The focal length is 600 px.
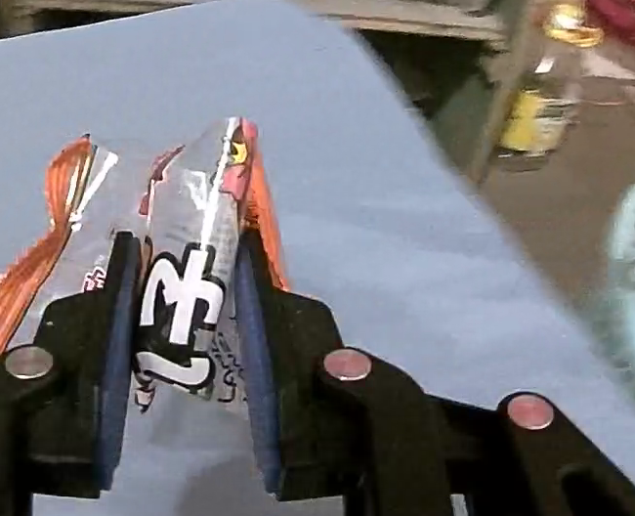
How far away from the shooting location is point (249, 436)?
0.244 meters

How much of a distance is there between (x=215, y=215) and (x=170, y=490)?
0.148 m

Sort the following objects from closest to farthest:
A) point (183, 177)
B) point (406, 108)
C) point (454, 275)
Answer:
point (183, 177) < point (454, 275) < point (406, 108)

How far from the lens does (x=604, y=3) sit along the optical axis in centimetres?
120.3

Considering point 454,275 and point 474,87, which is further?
point 474,87

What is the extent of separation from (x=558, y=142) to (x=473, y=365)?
1020 millimetres

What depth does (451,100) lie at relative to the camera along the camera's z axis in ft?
3.336

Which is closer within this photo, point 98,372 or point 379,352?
point 98,372

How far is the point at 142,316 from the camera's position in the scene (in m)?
0.107

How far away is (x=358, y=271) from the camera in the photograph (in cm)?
30.9

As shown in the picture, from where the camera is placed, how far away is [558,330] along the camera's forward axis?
0.302 metres

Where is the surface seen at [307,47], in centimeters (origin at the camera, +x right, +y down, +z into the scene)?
(-0.5, -15.6, 43.3)

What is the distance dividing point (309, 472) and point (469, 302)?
0.246m

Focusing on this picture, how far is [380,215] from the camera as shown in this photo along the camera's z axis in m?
0.336

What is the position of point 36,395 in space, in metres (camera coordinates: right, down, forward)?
(-0.035, 0.019, 0.071)

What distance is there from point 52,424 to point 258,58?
0.382 metres

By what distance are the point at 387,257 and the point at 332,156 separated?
80 mm

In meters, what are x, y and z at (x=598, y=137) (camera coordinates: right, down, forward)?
(0.692, -0.245, 1.338)

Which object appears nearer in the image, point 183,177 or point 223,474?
point 183,177

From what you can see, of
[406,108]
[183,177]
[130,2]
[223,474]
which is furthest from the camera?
[130,2]

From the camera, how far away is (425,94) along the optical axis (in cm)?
106.2

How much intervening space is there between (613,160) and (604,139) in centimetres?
7.6

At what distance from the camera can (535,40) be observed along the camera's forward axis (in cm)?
105.8
